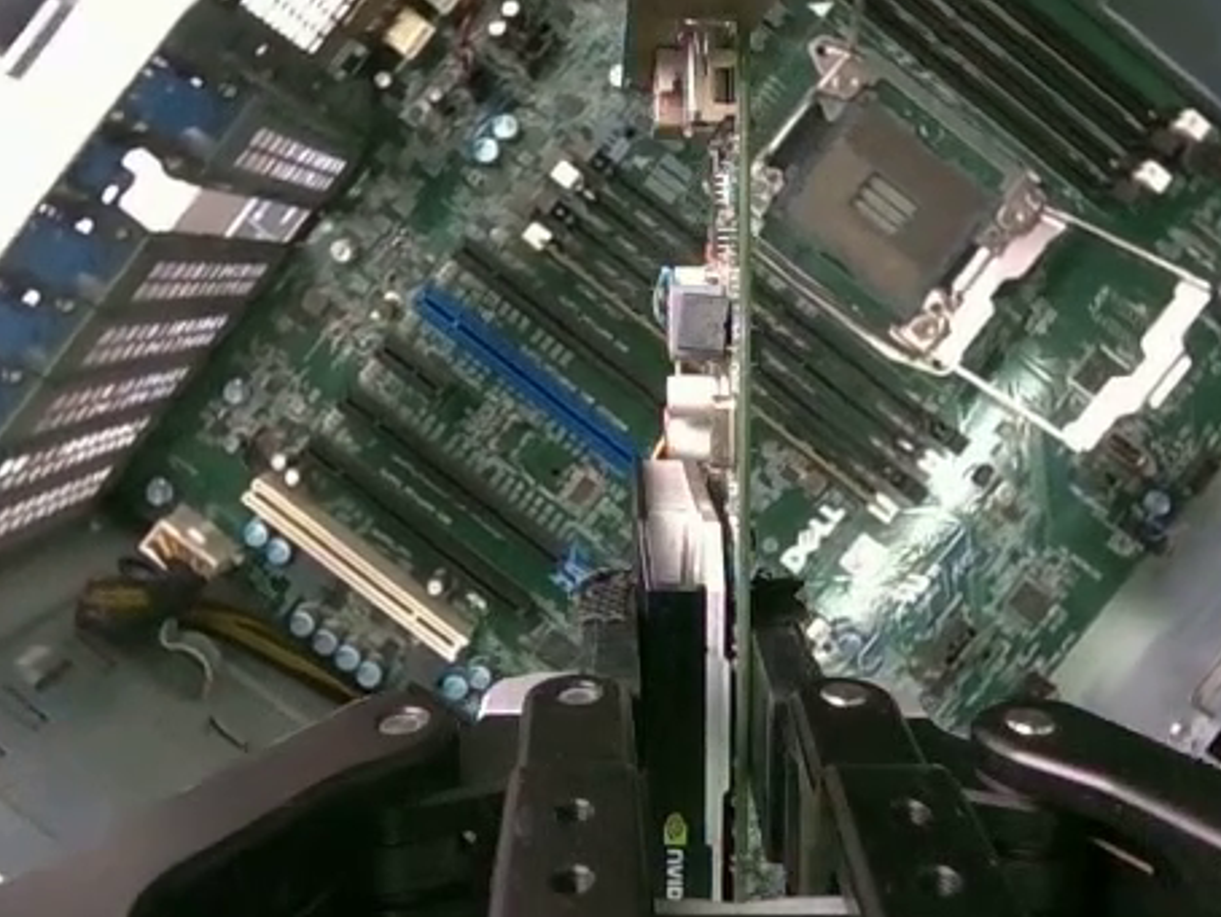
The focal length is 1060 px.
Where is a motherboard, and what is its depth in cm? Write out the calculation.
Position in the image: (1023, 329)
Edges: (336, 48), (1076, 638)
Size in pixels = sqrt((1076 - 336)**2 + (638 - 48)**2) = 946 px
Physical size ~ 30.4 cm
Depth = focal length * physical size / size in pixels = 1060 * 30.4 / 946 = 34.1 cm
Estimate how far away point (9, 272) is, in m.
0.231
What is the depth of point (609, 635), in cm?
13.3
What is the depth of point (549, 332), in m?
0.344
